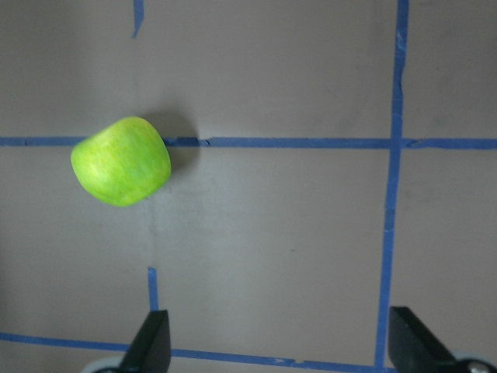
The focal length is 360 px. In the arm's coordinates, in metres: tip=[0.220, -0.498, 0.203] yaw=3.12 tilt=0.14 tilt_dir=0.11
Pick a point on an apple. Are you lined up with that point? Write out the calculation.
Apple: pixel (121, 165)
Spot straight below the gripper: (291, 217)
Gap right in the picture ≈ -0.135 m
Gap up in the picture ≈ 0.059 m
Picture right, in the arm's axes = (cos(yaw), sin(yaw)) = (cos(3.12), sin(3.12)) = (-1.000, 0.022)
Picture up, in the arm's axes = (-sin(yaw), cos(yaw)) = (-0.022, -1.000)
Move = gap right · picture right + gap up · picture up = -0.135 · (-1.000, 0.022) + 0.059 · (-0.022, -1.000) = (0.134, -0.062) m
Goal = tip + move = (0.220, -0.498) + (0.134, -0.062) = (0.354, -0.560) m
Length of the move = √(0.134² + (-0.062)²) = 0.148 m
Lined up (within 0.02 m)? 0.148 ≥ 0.02, so no
